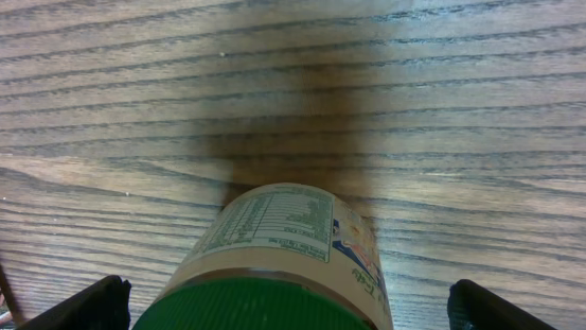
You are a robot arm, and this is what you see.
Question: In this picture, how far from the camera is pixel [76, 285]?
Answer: 0.159 m.

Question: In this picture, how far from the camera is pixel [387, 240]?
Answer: 0.133 m.

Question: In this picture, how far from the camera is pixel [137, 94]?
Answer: 0.128 m.

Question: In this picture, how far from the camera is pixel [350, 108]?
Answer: 0.120 m.

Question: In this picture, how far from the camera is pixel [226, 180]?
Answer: 0.134 m.

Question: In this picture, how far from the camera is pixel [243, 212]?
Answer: 0.103 m.

